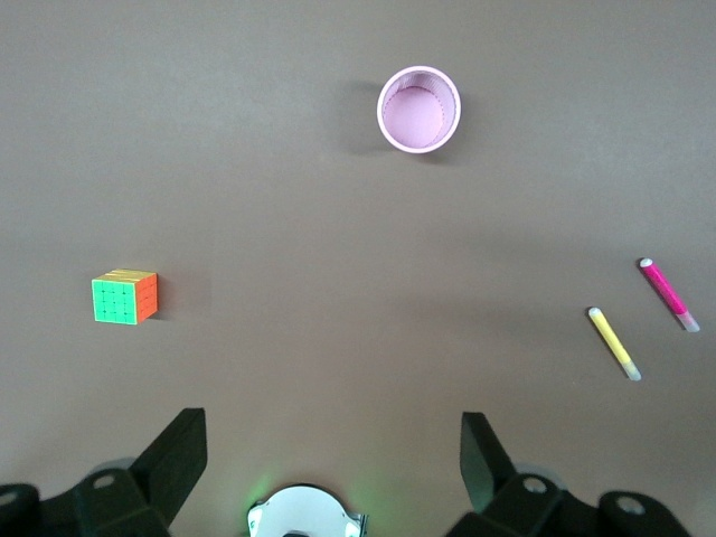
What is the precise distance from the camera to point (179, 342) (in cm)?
65.9

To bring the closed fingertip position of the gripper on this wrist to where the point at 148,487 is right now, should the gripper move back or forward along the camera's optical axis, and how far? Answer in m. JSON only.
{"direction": "back", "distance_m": 0.051}

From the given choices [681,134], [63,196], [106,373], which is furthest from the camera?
[106,373]

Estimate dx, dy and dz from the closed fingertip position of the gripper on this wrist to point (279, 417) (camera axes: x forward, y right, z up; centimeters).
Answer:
(51.9, -12.0, -16.6)

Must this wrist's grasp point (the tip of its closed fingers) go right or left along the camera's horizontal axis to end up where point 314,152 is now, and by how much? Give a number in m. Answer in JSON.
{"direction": "left", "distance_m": 0.052}

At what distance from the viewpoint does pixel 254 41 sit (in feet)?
1.798

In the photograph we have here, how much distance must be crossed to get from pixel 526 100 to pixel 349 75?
22.8 cm

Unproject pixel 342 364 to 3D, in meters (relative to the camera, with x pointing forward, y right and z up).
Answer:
(0.654, -0.028, -0.137)

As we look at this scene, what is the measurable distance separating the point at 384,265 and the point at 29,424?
0.642 metres

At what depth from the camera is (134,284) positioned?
0.582 m

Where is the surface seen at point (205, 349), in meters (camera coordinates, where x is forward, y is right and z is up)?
(0.660, -0.238, -0.117)

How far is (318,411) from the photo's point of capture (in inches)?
26.66

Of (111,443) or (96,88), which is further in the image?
(111,443)

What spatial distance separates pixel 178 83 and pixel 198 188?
0.450ft

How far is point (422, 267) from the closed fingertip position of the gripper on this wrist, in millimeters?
463

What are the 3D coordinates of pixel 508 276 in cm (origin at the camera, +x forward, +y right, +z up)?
(60.9, 20.7, -0.5)

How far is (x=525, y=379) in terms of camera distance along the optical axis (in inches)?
25.47

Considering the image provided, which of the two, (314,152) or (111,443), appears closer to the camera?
(314,152)

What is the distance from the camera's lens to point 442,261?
60.8 cm

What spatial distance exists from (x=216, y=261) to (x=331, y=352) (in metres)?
0.215

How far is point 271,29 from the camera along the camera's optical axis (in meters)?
0.544

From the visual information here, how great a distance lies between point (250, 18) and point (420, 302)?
0.435 m

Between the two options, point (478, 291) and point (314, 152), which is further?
point (478, 291)

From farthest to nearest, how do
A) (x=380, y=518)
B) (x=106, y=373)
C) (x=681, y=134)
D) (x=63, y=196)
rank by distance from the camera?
1. (x=380, y=518)
2. (x=106, y=373)
3. (x=63, y=196)
4. (x=681, y=134)

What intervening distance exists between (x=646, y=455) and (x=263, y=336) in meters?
0.620

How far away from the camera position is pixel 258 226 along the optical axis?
60.9 cm

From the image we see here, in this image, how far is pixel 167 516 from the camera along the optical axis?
12.2cm
